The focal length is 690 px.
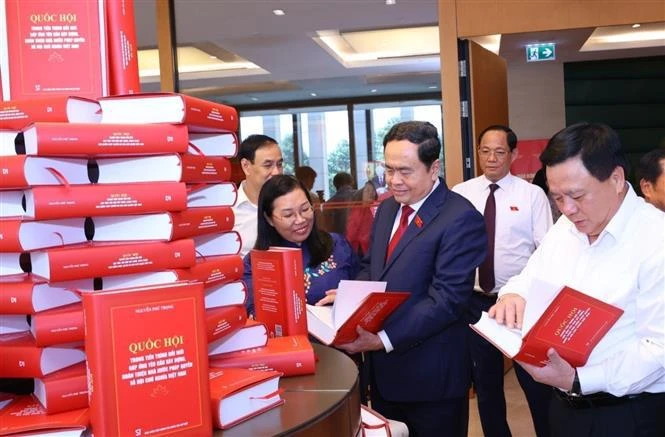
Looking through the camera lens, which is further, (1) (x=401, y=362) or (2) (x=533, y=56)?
(2) (x=533, y=56)

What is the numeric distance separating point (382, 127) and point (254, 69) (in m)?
2.10

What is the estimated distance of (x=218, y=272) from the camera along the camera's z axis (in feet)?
4.74

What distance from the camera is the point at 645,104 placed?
8.00m

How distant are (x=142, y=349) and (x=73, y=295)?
282 mm

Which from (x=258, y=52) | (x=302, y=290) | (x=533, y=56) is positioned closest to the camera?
(x=302, y=290)

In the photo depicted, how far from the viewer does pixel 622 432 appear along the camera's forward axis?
176cm

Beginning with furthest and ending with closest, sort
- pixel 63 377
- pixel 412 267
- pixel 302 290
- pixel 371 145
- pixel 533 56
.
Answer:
pixel 371 145 > pixel 533 56 > pixel 412 267 > pixel 302 290 > pixel 63 377

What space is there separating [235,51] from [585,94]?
400 cm

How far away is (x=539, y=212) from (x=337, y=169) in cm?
581

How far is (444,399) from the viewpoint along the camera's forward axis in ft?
7.59

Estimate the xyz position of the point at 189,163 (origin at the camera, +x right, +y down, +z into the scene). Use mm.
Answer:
(-278, -107, 1342)

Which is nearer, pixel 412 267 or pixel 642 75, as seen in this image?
pixel 412 267

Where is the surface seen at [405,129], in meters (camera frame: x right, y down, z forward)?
(0.25, -0.30, 2.36)

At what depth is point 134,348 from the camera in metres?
1.02

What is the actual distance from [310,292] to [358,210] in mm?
2687

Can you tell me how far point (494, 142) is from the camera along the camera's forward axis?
4.02m

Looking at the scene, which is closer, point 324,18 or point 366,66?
point 324,18

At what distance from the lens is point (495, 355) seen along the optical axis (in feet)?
12.2

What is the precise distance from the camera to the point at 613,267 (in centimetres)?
172

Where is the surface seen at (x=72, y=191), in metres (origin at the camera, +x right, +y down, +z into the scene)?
(-0.44, -0.05, 1.18)

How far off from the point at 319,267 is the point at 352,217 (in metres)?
2.59

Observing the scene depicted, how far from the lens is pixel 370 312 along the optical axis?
6.79 feet
